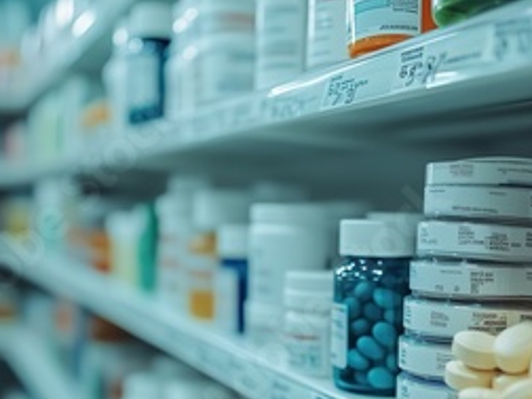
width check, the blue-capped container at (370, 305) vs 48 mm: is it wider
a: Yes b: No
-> b
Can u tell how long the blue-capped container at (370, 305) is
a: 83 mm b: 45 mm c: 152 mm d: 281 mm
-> a
